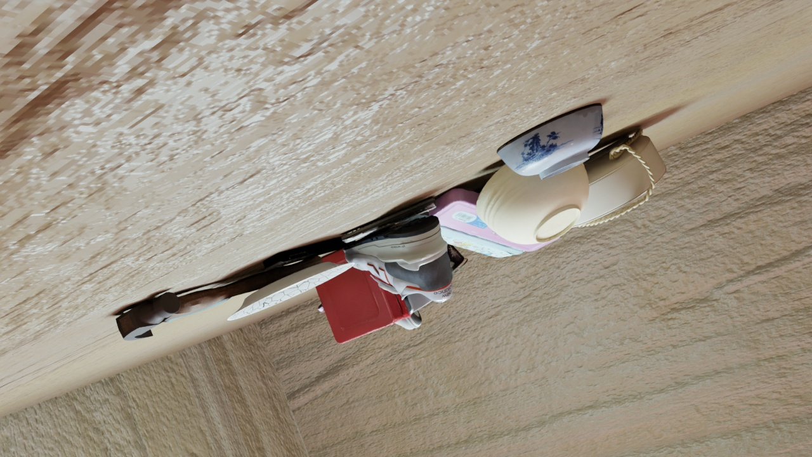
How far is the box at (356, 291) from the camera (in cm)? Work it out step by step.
Edge pixels: (339, 250), (371, 332)
Actual size across the line of sight ~ 15.5 cm
Size in pixels = sqrt((371 - 339)**2 + (332 - 250)**2) = 88 px
Focal length ~ 580 px
Depth = focal length * actual size / size in pixels = 580 * 15.5 / 88 = 102.2 cm
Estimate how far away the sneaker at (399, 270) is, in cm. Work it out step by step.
Edge pixels: (346, 260), (440, 226)
Actual size across the line of sight ~ 14.3 cm
Size in pixels = sqrt((440 - 346)**2 + (260 - 226)**2) = 100 px
Depth = focal length * actual size / size in pixels = 580 * 14.3 / 100 = 82.9 cm
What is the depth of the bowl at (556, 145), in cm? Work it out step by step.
Edge pixels: (499, 156), (602, 110)
Actual size across the line of sight ~ 11.7 cm
Size in pixels = sqrt((602 - 499)**2 + (156 - 110)**2) = 113 px
Depth = focal length * actual size / size in pixels = 580 * 11.7 / 113 = 60.1 cm
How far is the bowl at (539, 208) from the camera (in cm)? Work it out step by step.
Edge pixels: (476, 202), (586, 202)
Actual size across the line of sight ~ 14.0 cm
Size in pixels = 586 - 476 = 110 px
Depth = focal length * actual size / size in pixels = 580 * 14.0 / 110 = 73.8 cm
